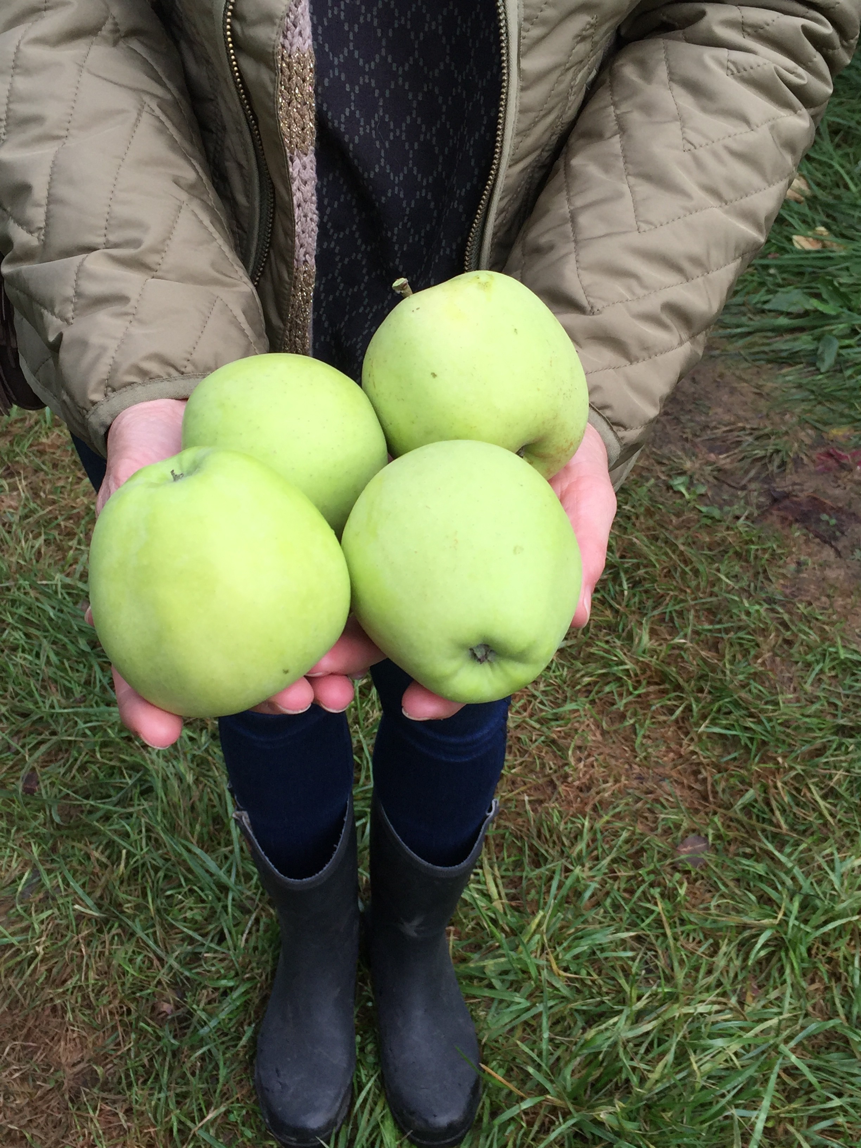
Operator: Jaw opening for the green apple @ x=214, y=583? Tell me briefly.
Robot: Approximately 0.088 m.
